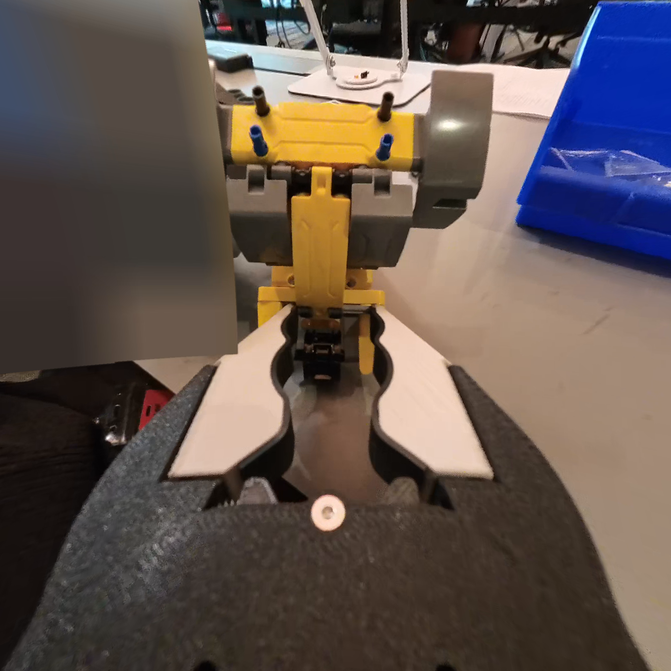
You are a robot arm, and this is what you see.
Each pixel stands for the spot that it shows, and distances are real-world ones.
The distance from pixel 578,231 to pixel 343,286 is 0.226 metres.
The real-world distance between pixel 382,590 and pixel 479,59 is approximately 4.615 metres.
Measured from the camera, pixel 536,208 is 0.220 metres away.
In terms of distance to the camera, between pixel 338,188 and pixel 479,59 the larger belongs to pixel 479,59.
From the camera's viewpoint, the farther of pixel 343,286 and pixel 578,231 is pixel 578,231.
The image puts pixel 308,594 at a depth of 0.043 metres.
